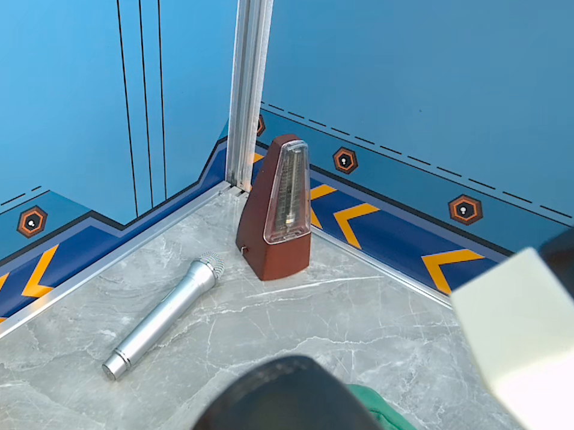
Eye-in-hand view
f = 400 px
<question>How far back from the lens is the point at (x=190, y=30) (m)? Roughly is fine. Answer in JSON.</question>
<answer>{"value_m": 0.64}</answer>
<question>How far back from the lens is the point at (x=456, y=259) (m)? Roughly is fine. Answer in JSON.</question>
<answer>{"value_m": 0.74}</answer>
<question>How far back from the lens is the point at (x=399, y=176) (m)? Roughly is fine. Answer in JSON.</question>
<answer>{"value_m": 0.74}</answer>
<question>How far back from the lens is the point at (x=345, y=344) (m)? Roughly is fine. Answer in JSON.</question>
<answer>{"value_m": 0.59}</answer>
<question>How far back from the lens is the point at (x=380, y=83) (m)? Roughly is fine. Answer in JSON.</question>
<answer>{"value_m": 0.69}</answer>
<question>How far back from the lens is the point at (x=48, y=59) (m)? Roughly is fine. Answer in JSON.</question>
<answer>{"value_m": 0.45}</answer>
